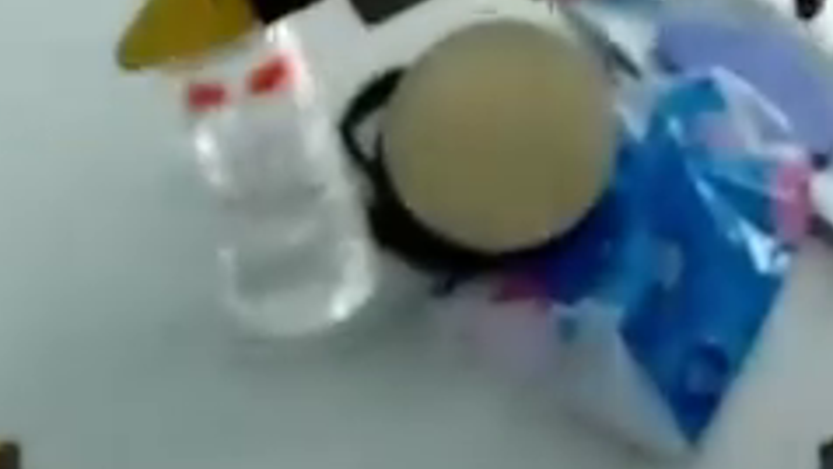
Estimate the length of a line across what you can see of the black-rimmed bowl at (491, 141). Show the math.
Physical span ≈ 7.3 cm
Opposite edges: (450, 36), (526, 255)
Span in pixels = √((526 − 450)² + (255 − 36)²) = 232 px
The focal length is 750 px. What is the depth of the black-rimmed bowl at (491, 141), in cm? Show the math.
Distance = focal length × physical span ÷ span in pixels = 750 × 7.3 ÷ 232 = 23.6 cm
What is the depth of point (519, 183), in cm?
22.9
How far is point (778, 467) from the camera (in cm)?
19.6
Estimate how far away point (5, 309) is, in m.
0.236
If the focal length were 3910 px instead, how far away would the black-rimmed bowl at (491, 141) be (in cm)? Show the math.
Distance = focal length × physical span ÷ span in pixels = 3910 × 7.3 ÷ 232 = 123.0 cm
